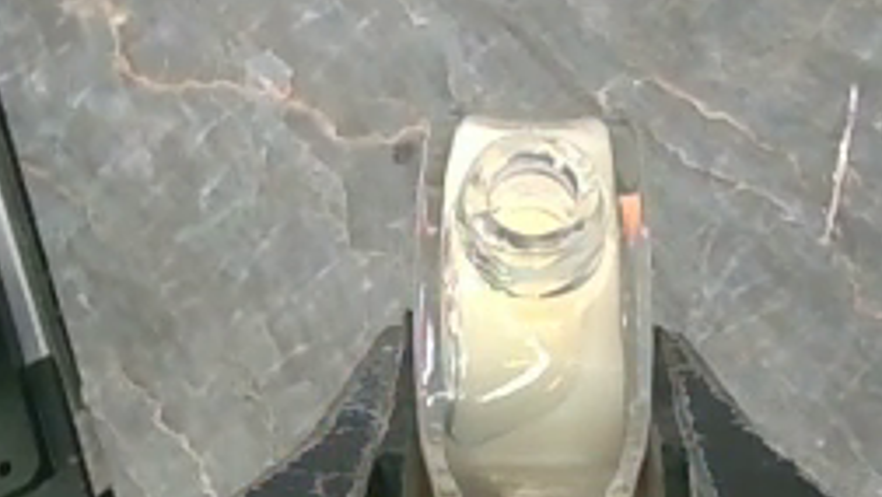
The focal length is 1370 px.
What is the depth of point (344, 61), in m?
0.596
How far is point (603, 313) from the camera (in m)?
0.124
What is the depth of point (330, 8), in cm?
60.9
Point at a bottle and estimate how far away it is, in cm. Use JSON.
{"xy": [533, 208], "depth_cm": 12.6}
